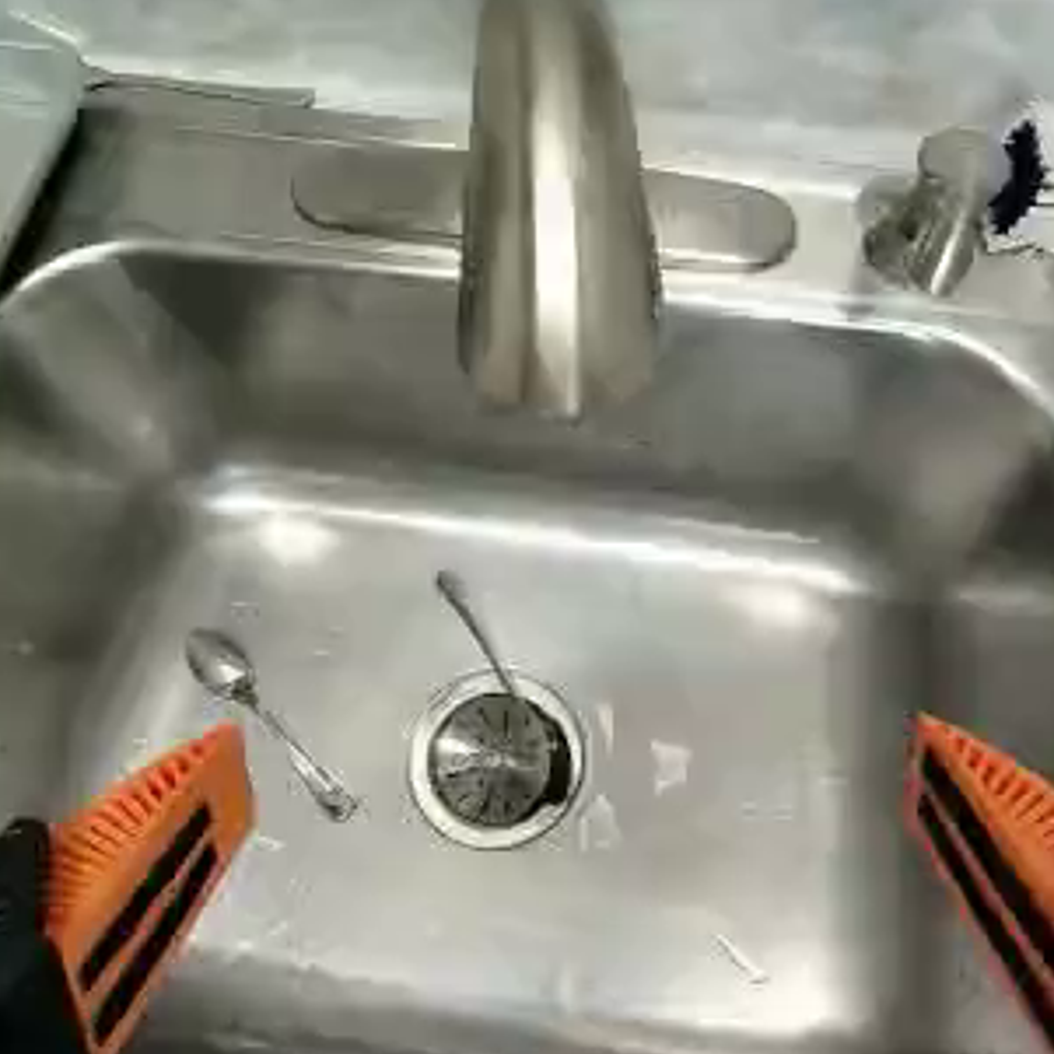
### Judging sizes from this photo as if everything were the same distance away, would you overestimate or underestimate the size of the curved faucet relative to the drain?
overestimate

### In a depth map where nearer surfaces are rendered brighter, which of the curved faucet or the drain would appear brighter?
the curved faucet

